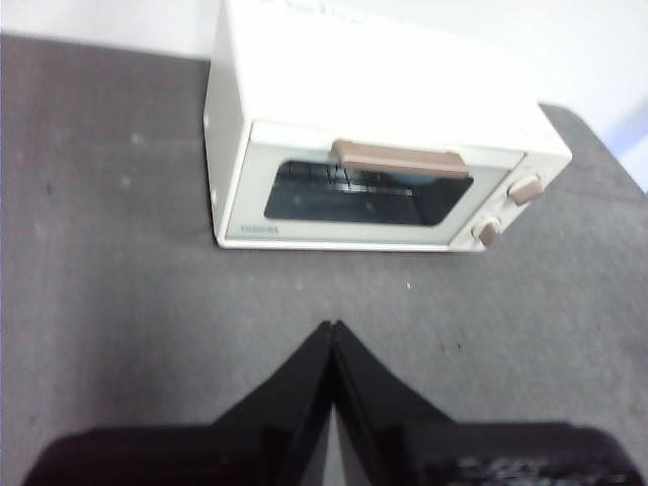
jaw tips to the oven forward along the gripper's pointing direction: 30.7 cm
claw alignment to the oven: 3.7 cm to the right / 0.3 cm up
